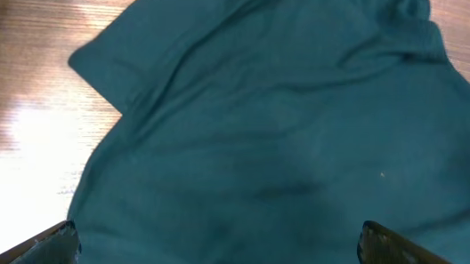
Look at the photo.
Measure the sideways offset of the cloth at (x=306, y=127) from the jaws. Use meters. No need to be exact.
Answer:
Right: 0.09 meters
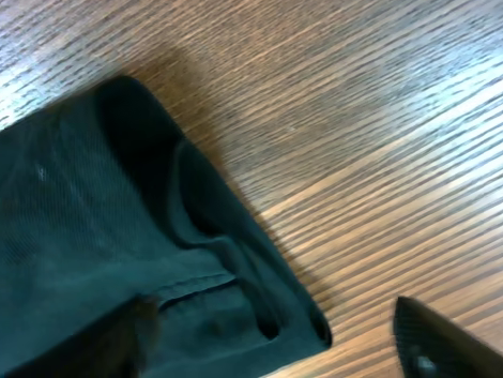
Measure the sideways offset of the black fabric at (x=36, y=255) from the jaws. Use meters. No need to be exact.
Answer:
Left: 0.10 meters
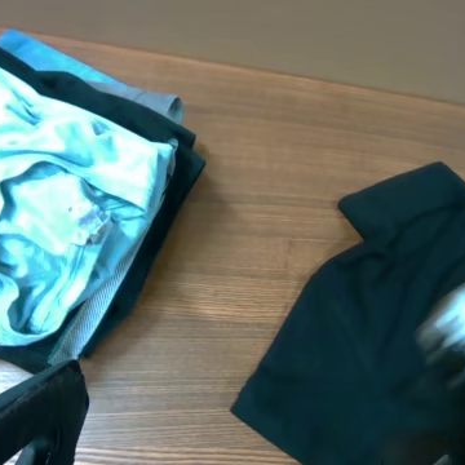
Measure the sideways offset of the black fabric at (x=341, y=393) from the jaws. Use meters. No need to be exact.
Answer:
Right: 0.05 meters
